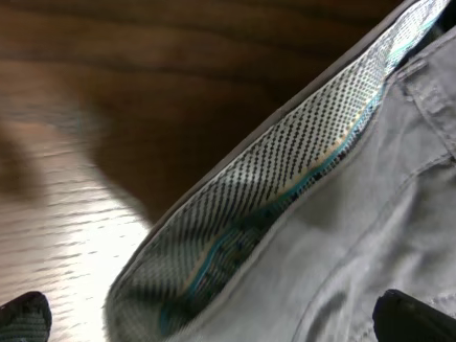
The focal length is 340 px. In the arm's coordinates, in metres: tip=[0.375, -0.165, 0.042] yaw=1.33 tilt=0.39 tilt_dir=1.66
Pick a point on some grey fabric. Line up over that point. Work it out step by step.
Grey fabric: at (418, 223)
Where the gripper would land: (168, 232)
Offset right in the picture: about 0.113 m
Offset up in the picture: about -0.003 m
Picture right, in the arm's axes = (cos(yaw), sin(yaw)) = (cos(1.33), sin(1.33)) = (0.238, 0.971)
Picture up, in the arm's axes = (-sin(yaw), cos(yaw)) = (-0.971, 0.238)
Move = offset right * picture right + offset up * picture up = 0.113 * (0.238, 0.971) + (-0.003) * (-0.971, 0.238) = (0.030, 0.109) m
Target = tip + move = (0.375, -0.165) + (0.030, 0.109) = (0.405, -0.056) m
Length of the move = sqrt(0.030^2 + 0.109^2) = 0.113 m
Lined up already (within 0.02 m)? 0.113 >= 0.02, so no
